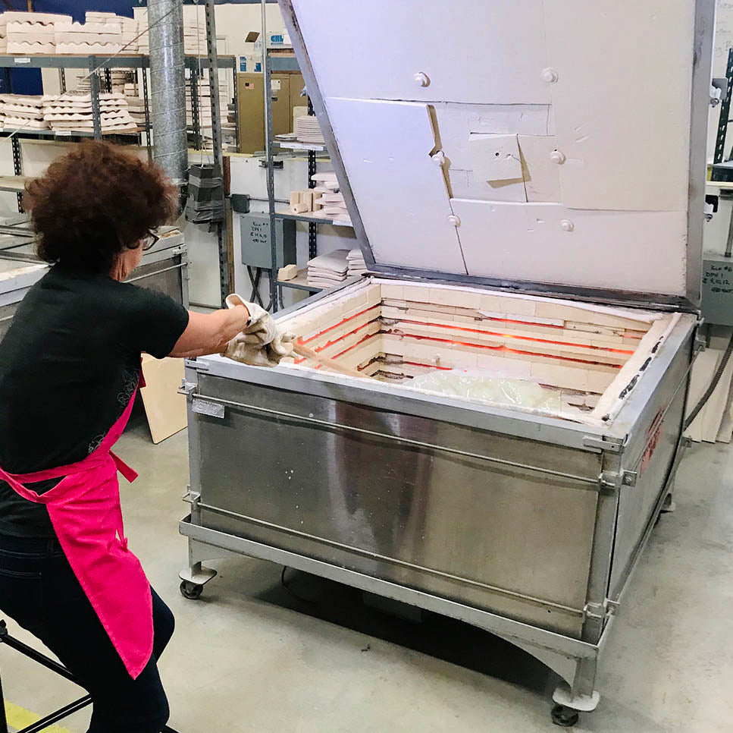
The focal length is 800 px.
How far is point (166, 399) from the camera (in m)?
3.393
